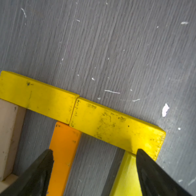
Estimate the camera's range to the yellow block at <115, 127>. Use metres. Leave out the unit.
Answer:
0.108
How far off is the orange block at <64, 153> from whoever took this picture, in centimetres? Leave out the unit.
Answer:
11.5
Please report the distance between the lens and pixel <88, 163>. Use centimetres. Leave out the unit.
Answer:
12.8
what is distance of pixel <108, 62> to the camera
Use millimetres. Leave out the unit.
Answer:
117
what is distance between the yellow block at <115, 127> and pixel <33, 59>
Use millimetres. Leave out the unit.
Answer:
117
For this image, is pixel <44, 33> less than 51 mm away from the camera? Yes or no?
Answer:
no
